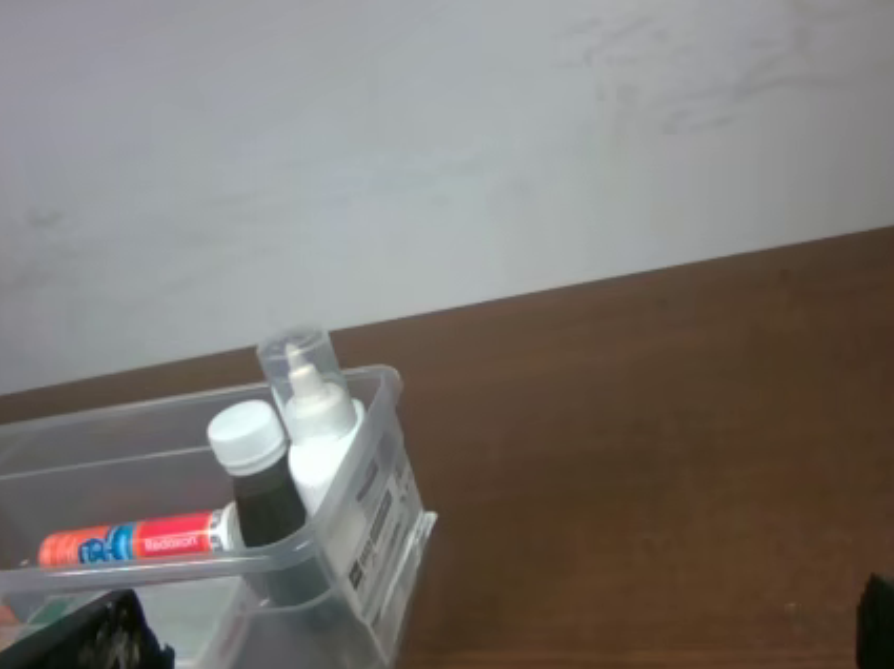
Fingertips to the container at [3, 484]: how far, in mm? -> Straight-line range from the fingertips to the container at [3, 484]: 447 mm.
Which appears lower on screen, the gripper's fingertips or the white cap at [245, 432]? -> In the image, the gripper's fingertips appear lower than the white cap at [245, 432].
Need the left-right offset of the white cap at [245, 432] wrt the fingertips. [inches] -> For the fingers to line up with the white cap at [245, 432], the hand should shift 3.8 in to the left.
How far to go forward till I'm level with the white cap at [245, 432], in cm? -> The remaining forward travel before the fingers are even with the white cap at [245, 432] is 17.6 cm.
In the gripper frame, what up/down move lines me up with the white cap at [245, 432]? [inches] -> For the arm to point straight at the white cap at [245, 432], its up/down shift in the tool frame is 2.7 in down.
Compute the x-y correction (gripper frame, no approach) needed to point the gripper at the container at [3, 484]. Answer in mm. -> To line the gripper up with the container at [3, 484] in its own frame, it should move 300 mm to the left and 169 mm down.
